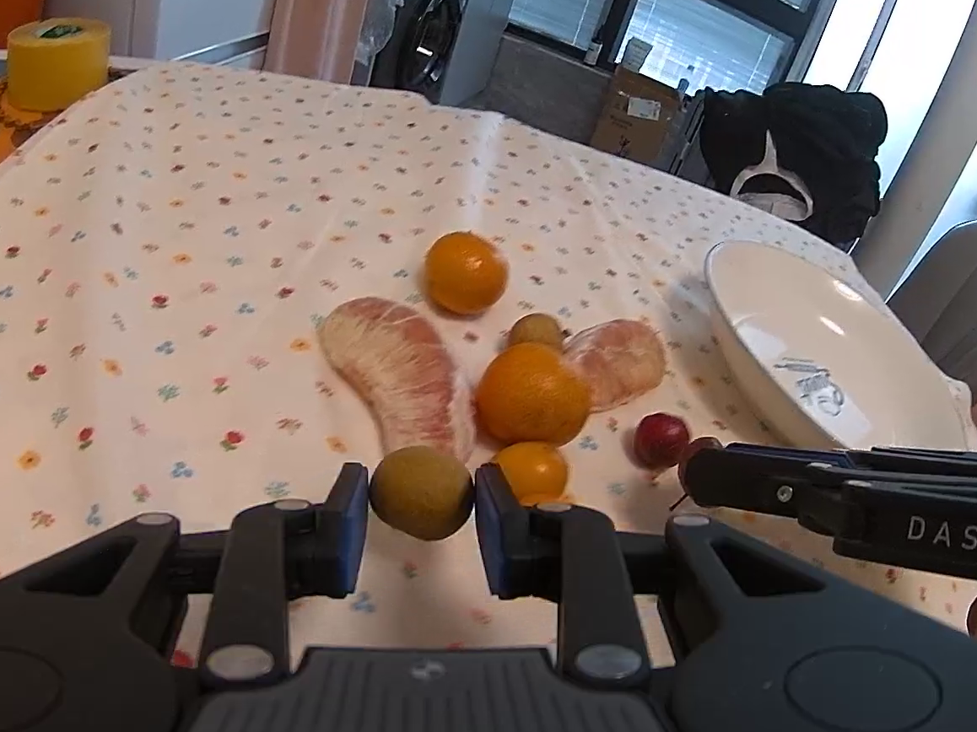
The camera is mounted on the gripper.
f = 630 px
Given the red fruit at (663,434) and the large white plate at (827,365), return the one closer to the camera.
The red fruit.

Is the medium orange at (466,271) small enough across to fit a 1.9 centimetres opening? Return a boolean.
False

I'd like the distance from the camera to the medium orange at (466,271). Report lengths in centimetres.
27.8 centimetres.

